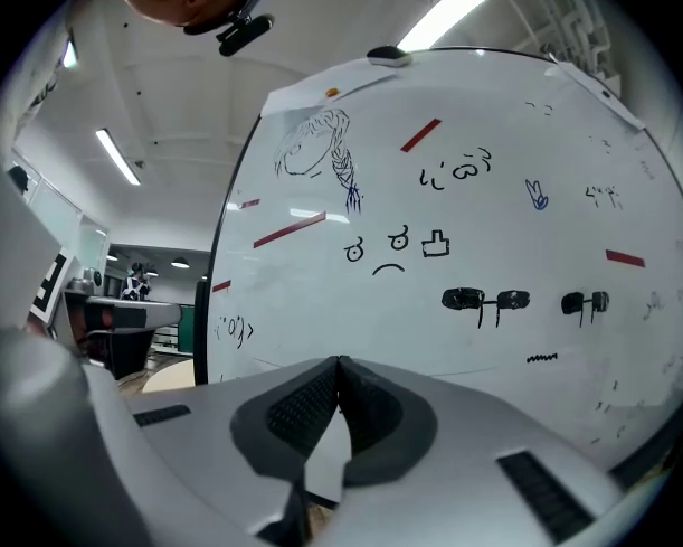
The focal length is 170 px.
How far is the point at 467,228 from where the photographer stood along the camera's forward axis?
0.428ft

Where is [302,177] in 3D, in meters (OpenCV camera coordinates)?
(-0.059, -0.145, 0.230)

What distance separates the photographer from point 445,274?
0.435 ft

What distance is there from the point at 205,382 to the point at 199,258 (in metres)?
5.183

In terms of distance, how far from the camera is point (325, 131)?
236 millimetres

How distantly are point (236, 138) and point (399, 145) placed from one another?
3.271 metres

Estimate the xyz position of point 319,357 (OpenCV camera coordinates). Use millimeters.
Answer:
(-23, 87, 164)

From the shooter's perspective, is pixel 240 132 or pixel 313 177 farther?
pixel 240 132

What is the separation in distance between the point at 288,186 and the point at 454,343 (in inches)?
11.32

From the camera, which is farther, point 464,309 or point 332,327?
point 332,327

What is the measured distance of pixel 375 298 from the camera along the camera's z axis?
0.506 ft

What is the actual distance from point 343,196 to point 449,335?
7.18 inches

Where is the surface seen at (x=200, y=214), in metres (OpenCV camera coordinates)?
(-2.931, -1.230, 2.803)

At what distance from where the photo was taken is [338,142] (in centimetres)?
21.8

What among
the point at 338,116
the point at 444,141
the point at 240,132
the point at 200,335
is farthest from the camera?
the point at 240,132

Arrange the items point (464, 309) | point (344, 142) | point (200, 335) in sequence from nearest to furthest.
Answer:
point (464, 309)
point (344, 142)
point (200, 335)

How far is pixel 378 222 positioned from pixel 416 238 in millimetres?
43

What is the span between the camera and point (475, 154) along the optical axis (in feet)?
0.442

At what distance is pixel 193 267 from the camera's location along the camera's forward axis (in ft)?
13.086

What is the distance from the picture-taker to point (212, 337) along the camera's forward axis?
250mm

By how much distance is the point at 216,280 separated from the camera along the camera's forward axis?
10.77 inches

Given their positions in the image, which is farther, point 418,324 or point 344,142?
point 344,142

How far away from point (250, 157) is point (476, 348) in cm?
51.9
